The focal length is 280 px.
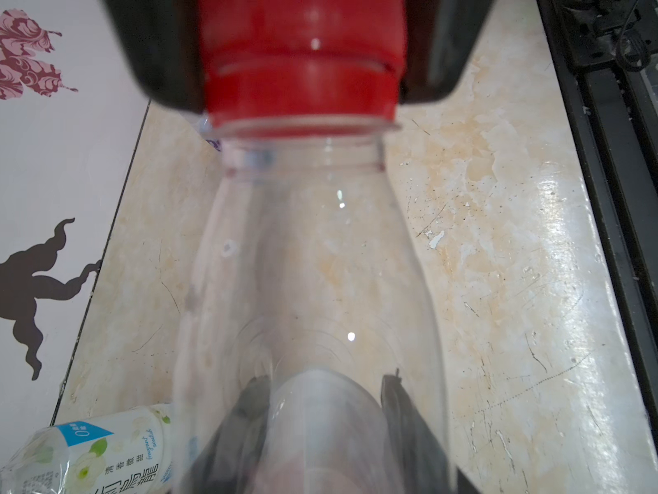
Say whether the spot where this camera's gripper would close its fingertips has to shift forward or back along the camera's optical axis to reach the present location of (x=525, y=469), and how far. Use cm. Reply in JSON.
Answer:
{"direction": "forward", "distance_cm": 13.2}

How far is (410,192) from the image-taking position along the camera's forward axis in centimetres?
32.3

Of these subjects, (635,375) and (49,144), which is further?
(49,144)

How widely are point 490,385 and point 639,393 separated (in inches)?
3.86

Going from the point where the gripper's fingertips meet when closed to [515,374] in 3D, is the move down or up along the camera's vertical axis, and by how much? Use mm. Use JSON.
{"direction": "down", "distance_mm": 55}

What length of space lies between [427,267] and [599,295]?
0.14 m

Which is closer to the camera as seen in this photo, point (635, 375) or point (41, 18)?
point (635, 375)

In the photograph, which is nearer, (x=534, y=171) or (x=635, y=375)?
(x=635, y=375)

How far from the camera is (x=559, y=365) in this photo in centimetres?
23.9

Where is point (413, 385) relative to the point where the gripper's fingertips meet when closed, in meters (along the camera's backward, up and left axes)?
(-0.101, -0.043, -0.062)

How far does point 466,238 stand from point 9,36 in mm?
748

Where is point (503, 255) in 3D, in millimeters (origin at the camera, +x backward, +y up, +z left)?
(-274, -7, -168)

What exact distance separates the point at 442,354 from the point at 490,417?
2.20 inches

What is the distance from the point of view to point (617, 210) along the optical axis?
10.03 inches

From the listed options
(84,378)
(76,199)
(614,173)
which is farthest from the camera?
(76,199)

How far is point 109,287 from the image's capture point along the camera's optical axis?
0.47 metres

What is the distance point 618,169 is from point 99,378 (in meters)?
0.68

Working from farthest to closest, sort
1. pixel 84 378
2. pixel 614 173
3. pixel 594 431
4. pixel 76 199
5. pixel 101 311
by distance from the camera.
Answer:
pixel 76 199
pixel 101 311
pixel 84 378
pixel 614 173
pixel 594 431

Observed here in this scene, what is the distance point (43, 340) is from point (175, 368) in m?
0.28

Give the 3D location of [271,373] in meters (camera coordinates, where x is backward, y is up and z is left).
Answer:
(-0.187, -0.079, 0.039)

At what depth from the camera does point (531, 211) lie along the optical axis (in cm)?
27.5

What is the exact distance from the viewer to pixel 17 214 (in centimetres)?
42.8

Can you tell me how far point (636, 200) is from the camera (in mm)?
250

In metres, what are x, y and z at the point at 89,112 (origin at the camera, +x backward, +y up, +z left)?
(-0.521, 0.250, 0.476)

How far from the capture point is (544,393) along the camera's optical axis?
0.24m

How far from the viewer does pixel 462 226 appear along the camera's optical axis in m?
0.29

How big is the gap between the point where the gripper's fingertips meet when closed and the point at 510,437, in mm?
229
